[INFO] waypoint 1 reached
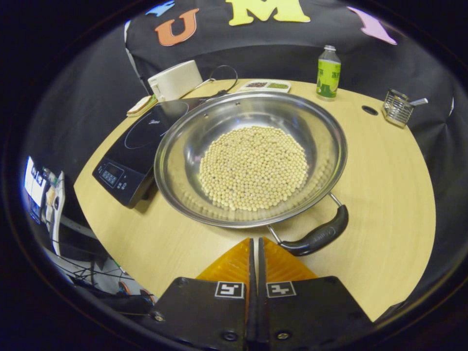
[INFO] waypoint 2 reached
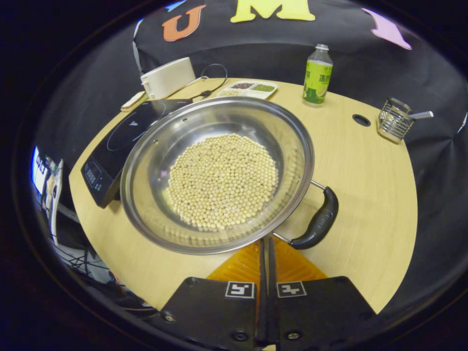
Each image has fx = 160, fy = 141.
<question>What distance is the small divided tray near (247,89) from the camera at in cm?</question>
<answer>41.8</answer>
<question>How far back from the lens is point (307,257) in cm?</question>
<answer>15.9</answer>
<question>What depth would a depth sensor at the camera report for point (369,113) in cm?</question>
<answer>30.9</answer>
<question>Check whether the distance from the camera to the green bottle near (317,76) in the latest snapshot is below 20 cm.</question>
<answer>No</answer>
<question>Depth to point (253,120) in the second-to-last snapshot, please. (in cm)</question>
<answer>27.8</answer>
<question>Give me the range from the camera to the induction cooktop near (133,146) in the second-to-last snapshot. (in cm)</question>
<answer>30.3</answer>
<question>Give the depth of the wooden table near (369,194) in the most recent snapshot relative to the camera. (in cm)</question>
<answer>18.1</answer>
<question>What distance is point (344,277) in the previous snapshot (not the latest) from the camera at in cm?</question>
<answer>12.1</answer>
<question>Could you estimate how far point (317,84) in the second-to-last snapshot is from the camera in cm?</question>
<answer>33.6</answer>
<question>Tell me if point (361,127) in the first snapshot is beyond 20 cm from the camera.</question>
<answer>Yes</answer>
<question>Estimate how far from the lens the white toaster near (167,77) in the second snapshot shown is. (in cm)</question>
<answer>45.8</answer>
